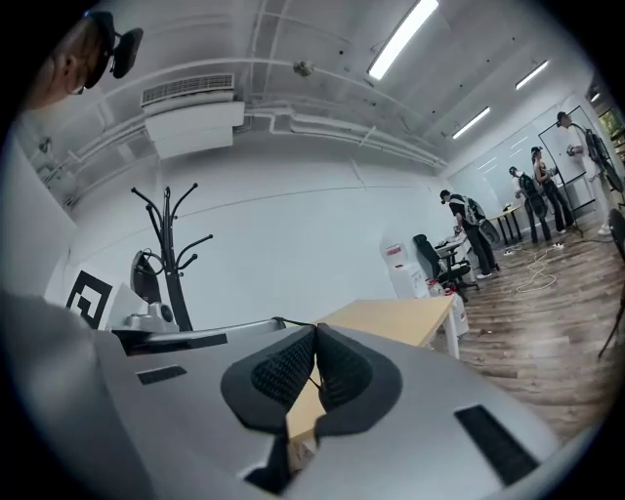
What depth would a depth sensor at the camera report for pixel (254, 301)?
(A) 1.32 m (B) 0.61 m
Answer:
A
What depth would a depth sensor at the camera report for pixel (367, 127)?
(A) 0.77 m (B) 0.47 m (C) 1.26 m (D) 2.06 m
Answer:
D
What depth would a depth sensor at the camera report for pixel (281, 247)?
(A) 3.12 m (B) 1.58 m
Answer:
B
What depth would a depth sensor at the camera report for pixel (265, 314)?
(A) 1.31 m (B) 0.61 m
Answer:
A
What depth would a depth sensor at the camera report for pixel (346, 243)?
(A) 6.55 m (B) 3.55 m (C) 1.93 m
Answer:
C
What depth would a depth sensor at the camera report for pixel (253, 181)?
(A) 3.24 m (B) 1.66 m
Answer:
B
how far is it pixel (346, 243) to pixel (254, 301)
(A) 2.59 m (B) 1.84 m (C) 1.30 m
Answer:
C
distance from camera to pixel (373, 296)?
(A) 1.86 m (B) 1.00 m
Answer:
A
